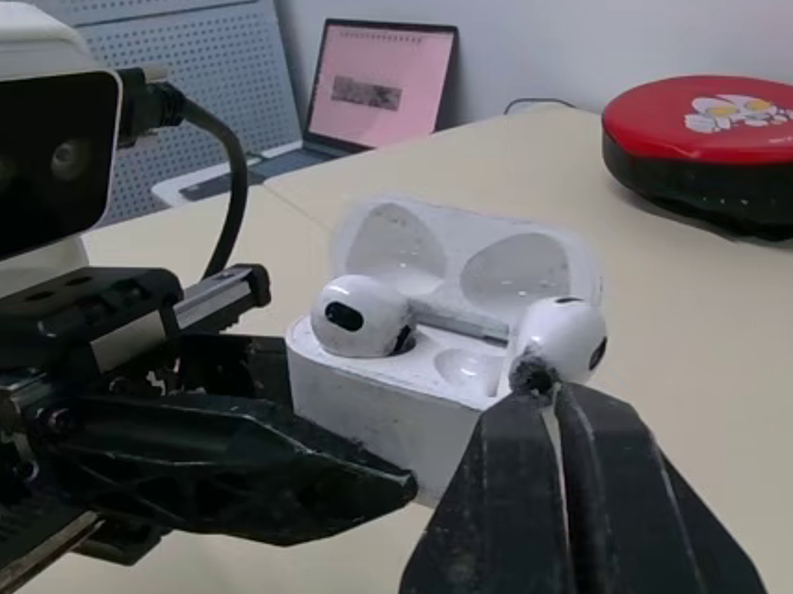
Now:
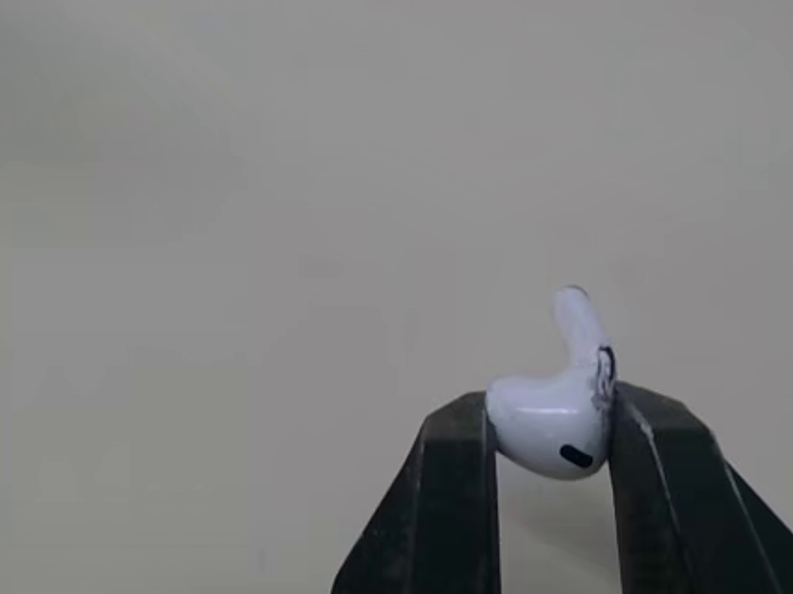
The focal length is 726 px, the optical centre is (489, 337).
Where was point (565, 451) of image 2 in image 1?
moved
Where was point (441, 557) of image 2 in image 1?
on the gripper
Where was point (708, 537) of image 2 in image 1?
on the gripper
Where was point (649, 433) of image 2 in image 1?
on the gripper
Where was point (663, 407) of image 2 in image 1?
on the gripper
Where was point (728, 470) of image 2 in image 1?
on the gripper
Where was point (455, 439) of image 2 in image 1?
on the gripper
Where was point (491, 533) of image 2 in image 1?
on the gripper
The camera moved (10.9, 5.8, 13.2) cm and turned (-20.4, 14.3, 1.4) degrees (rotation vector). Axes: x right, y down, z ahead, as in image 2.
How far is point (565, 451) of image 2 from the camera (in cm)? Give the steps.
Match in image 1: it moved, so can't triangulate
Depth by eye ≈ 9.0 cm
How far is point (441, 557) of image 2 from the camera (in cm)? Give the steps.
Match in image 1: it moves with the camera, so can't triangulate
Depth by eye ≈ 6.5 cm
